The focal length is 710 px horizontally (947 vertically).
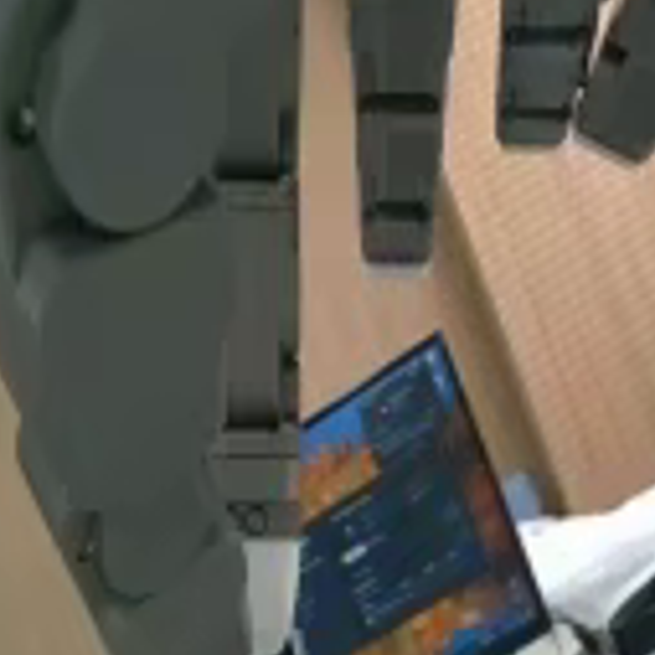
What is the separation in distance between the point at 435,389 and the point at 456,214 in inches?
65.93

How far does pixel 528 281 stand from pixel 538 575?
1.603 meters

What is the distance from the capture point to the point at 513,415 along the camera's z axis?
8.338ft

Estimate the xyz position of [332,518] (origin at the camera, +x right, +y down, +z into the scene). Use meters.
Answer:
(0.007, 0.193, 0.940)

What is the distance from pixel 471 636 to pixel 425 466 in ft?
0.563

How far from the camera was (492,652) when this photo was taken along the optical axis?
33.56 inches

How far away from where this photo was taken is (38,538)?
269.4 centimetres

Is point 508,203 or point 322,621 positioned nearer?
point 322,621

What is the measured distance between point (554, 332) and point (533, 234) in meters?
0.268

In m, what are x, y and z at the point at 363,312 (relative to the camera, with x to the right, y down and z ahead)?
(0.137, -0.041, 2.655)

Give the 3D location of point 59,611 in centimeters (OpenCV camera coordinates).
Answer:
(-99.4, 79.5, 261.9)

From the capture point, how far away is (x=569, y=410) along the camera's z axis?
2.337 m

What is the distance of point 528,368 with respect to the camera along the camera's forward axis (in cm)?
237.2

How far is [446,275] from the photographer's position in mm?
2647

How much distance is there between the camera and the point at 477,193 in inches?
97.76

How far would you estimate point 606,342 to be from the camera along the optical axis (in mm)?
2354

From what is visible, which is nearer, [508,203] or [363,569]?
[363,569]

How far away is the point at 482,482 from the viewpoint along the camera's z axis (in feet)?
2.933

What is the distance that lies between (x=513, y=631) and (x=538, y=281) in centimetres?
168.7

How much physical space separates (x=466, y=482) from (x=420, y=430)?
0.079m
